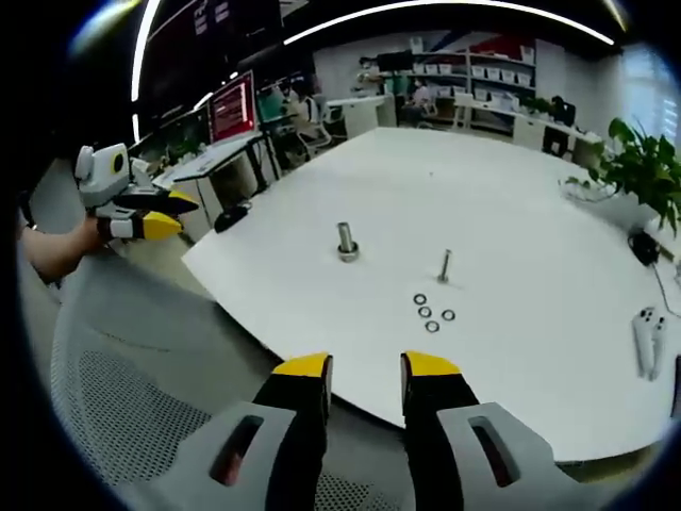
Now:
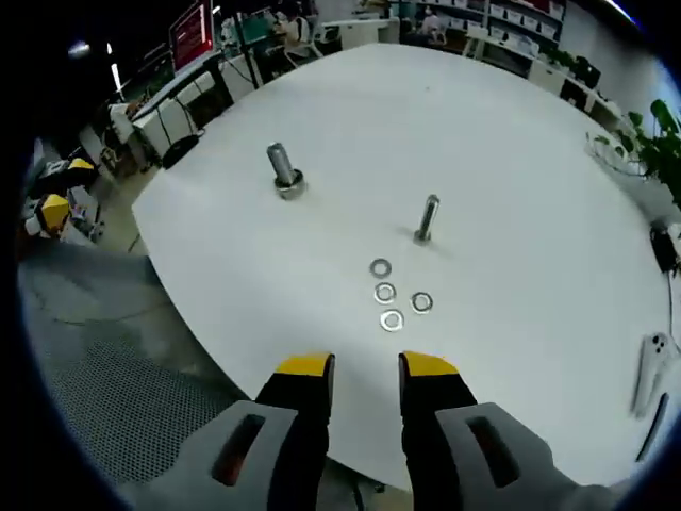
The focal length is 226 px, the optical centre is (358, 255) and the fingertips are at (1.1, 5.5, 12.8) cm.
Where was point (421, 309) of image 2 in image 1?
[450, 319]
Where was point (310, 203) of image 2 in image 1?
[364, 264]
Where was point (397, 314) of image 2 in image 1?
[434, 323]
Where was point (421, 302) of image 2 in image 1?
[448, 315]
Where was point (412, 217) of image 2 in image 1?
[435, 267]
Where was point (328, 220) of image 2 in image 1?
[379, 274]
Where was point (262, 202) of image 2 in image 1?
[327, 264]
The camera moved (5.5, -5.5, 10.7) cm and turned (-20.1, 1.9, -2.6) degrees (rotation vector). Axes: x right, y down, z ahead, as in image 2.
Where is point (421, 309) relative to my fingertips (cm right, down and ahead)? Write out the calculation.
Match in image 1: (450, 319)
Lens distortion: too large to triangulate
Depth ≈ 18.3 cm
Right of the camera ≈ 5.4 cm
Down from the camera ≈ 4.6 cm
Offset = (right, down, depth) - fingertips = (5.4, 4.6, 18.3) - (1.1, 5.5, 12.8) = (4.3, -0.9, 5.5) cm
Between the fingers? no
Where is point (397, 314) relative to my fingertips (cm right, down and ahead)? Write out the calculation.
Match in image 1: (434, 323)
Lens distortion: too large to triangulate
Depth ≈ 18.4 cm
Right of the camera ≈ 3.3 cm
Down from the camera ≈ 5.0 cm
Offset = (right, down, depth) - fingertips = (3.3, 5.0, 18.4) - (1.1, 5.5, 12.8) = (2.2, -0.5, 5.6) cm
Between the fingers? no
